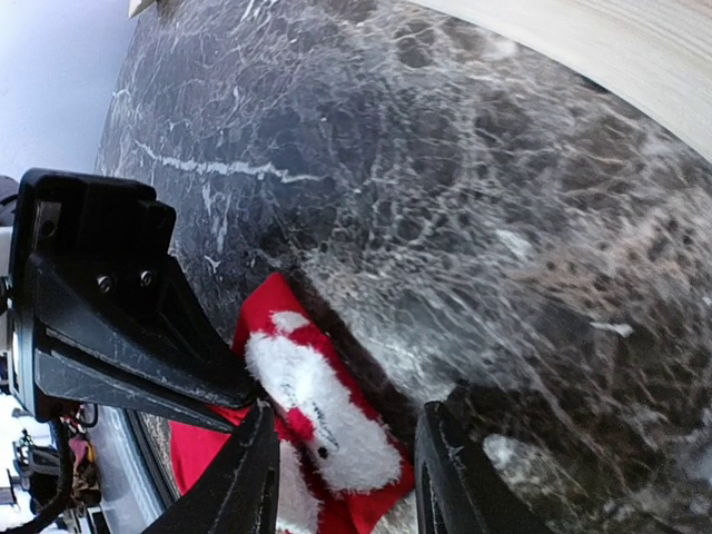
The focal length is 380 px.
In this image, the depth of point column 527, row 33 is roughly 7.6 cm.
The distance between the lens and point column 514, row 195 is 8.1 cm.
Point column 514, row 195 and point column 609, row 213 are 2.3 cm apart.
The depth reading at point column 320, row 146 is 12.8 cm.
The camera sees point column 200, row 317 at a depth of 13.5 cm.
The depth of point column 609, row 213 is 6.6 cm.
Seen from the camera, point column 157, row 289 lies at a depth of 14.1 cm.
